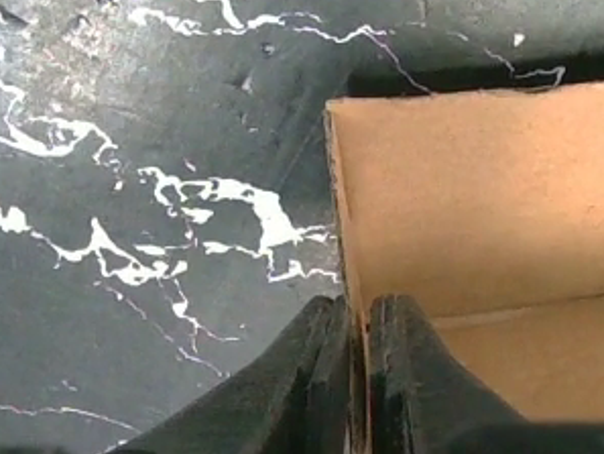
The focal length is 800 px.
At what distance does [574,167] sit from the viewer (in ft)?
0.54

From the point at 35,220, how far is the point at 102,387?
45 millimetres

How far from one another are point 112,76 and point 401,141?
0.198ft

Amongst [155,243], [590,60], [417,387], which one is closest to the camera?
[417,387]

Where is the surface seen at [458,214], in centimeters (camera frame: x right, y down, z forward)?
(3.3, -0.3, 16.7)

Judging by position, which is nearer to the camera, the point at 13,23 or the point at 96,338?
the point at 13,23

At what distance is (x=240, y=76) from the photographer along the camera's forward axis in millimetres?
167

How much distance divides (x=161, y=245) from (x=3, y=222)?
1.34 inches

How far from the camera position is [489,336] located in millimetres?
171

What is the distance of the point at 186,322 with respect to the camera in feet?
0.63

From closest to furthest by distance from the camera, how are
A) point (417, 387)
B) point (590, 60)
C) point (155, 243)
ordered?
point (417, 387) → point (590, 60) → point (155, 243)

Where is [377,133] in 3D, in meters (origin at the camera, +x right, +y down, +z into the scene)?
(0.016, -0.019, 0.164)

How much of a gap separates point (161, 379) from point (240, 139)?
65 millimetres

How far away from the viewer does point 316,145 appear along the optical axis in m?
0.17

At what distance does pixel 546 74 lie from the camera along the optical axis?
0.16 metres

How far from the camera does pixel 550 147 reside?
163 millimetres

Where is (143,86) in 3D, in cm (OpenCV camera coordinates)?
(-3.2, -2.9, 16.9)

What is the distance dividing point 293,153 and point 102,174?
41 millimetres

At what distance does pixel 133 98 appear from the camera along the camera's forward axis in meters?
0.17

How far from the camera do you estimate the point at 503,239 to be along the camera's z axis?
0.554 ft

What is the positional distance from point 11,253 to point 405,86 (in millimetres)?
95

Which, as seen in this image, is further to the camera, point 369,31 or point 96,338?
point 96,338

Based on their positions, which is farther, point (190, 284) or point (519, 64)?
point (190, 284)
